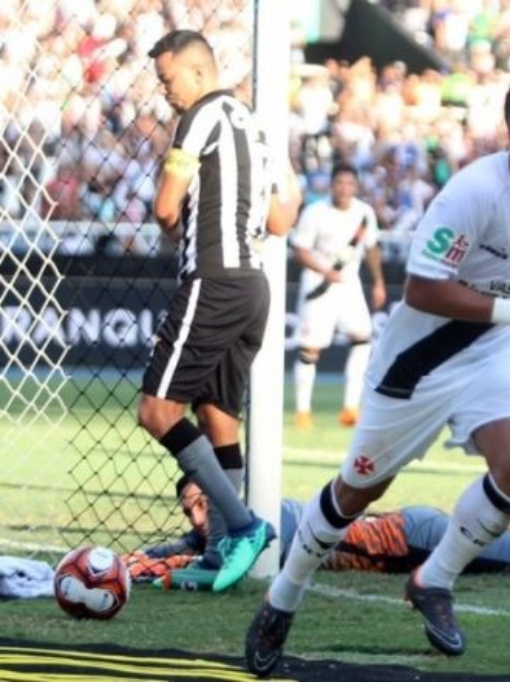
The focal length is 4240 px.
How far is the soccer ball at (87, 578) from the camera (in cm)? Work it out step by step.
Endpoints: (53, 582), (131, 582)
Physical span ≈ 26.5 cm
Span in pixels = 131 − 53 = 78 px
Distance = focal length × physical span / span in pixels = 4240 × 26.5 / 78 = 1440.5 cm
